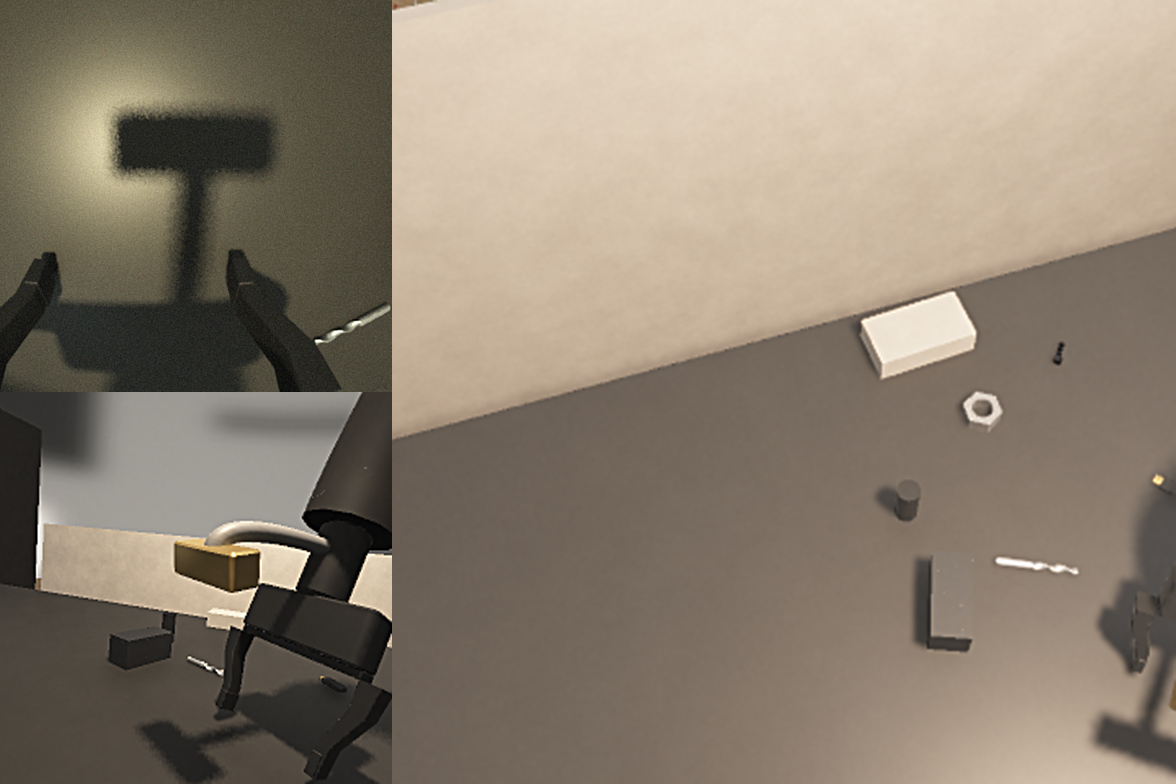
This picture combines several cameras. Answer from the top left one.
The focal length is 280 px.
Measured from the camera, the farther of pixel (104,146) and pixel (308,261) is pixel (308,261).
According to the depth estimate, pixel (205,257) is 140 mm from the camera.
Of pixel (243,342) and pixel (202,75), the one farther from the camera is pixel (243,342).
